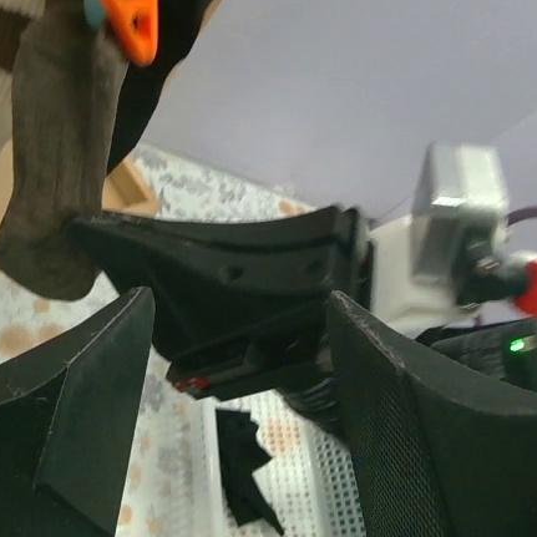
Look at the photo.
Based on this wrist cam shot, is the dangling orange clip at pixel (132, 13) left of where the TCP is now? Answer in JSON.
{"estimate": true}
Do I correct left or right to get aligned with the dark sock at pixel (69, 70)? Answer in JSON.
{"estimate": "left"}
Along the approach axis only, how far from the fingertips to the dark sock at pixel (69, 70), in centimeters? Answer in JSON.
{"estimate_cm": 10.7}
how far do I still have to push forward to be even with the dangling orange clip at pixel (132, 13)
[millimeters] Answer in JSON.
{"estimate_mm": 127}
